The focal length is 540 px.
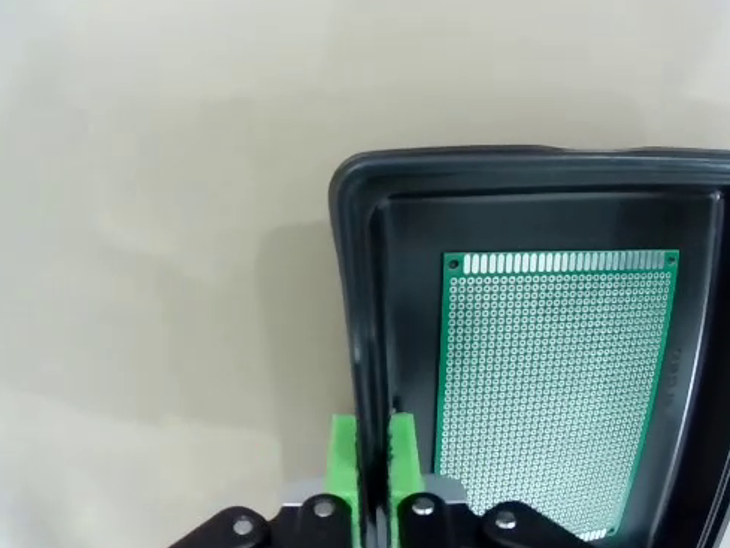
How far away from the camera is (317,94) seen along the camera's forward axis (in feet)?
0.45

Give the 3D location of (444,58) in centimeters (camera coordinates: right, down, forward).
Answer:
(2.1, -5.8, 13.6)

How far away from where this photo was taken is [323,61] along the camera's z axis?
5.27 inches

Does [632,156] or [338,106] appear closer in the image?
[632,156]

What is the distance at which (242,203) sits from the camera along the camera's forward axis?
14.3 cm

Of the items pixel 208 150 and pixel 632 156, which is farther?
pixel 208 150

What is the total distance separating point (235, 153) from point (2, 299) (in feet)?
0.30

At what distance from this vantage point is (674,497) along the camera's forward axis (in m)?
0.17

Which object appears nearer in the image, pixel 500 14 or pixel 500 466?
pixel 500 14

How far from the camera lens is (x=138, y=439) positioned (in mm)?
161

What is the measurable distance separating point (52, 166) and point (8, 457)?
11.0 centimetres

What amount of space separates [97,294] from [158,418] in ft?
0.14

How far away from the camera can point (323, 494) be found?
0.11 meters

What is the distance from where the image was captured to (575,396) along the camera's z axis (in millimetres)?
160

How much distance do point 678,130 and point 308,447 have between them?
0.510 feet

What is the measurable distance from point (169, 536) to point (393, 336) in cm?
11.6

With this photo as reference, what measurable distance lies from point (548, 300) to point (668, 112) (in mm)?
71

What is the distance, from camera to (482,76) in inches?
5.42

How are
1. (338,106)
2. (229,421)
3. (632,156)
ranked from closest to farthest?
(632,156) < (338,106) < (229,421)

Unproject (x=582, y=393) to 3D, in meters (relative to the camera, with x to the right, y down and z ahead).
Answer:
(0.070, 0.038, 0.160)

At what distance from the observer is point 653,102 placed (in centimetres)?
14.2

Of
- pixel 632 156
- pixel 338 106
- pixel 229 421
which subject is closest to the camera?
pixel 632 156

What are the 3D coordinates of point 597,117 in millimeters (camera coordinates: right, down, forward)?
(68, -46, 143)
